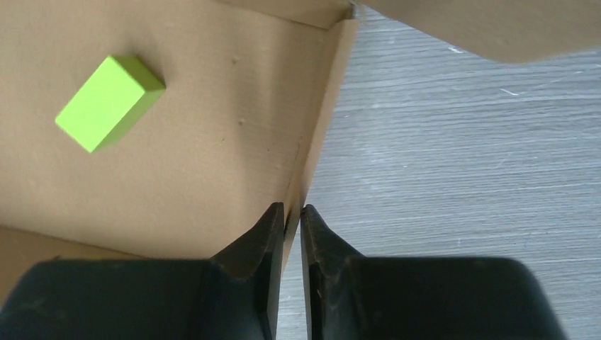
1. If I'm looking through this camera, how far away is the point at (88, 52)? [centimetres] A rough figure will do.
17
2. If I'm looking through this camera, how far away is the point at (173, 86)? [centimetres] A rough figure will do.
18
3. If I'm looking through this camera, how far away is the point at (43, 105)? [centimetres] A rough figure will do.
18
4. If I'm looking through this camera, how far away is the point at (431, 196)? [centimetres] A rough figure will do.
22
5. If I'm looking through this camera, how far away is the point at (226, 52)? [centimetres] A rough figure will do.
17
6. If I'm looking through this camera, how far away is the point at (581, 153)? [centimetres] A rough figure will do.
22
